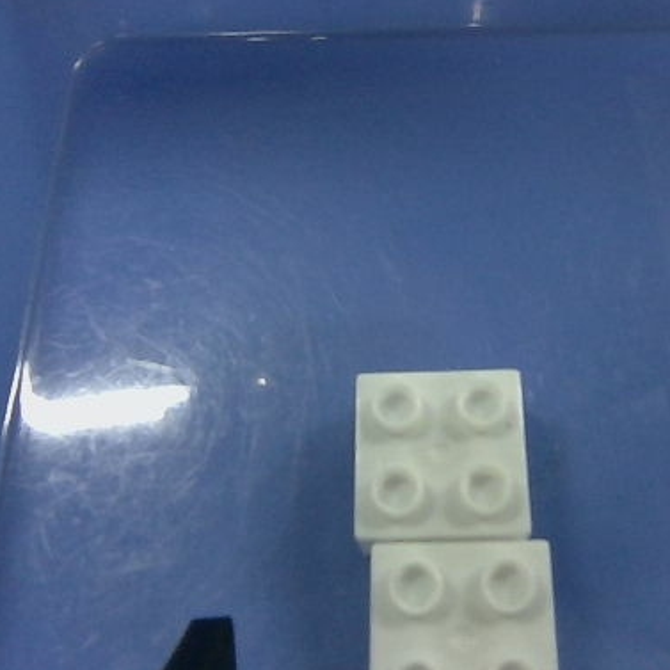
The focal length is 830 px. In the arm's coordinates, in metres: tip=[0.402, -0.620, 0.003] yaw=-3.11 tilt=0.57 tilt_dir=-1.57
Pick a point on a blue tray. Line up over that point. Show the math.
Blue tray: pixel (205, 230)
Going straight down, the gripper lands at: (482, 633)
Gap right in the image ≈ -0.062 m
Gap up in the image ≈ 0.092 m
Image right, in the arm's axes = (cos(yaw), sin(yaw)) = (cos(-3.11), sin(-3.11)) = (-1.000, -0.032)
Image up, in the arm's axes = (-sin(yaw), cos(yaw)) = (0.032, -1.000)
Move = gap right * image right + gap up * image up = -0.062 * (-1.000, -0.032) + 0.092 * (0.032, -1.000) = (0.065, -0.090) m
New position = tip + move = (0.402, -0.620) + (0.065, -0.090) = (0.467, -0.710) m
Distance to move = sqrt(0.065^2 + (-0.090)^2) = 0.111 m
Lined up before moving (within 0.02 m)? 0.111 >= 0.02, so no
